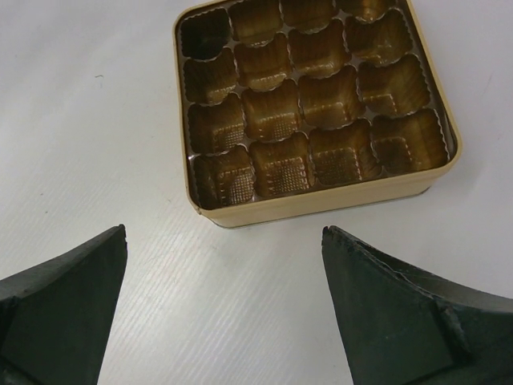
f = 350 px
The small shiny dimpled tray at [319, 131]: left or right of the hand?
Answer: right
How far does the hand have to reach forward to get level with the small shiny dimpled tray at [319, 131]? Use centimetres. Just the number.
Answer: 10.5
